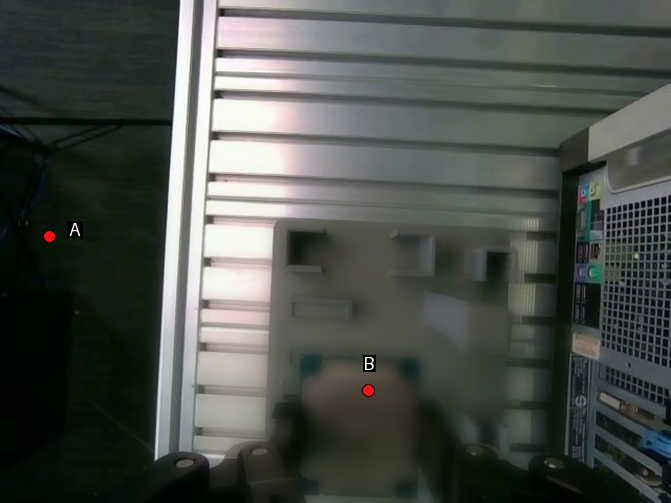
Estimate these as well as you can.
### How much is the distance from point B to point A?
141.9 cm.

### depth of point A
125.9 cm.

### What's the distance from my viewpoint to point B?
15.1 cm.

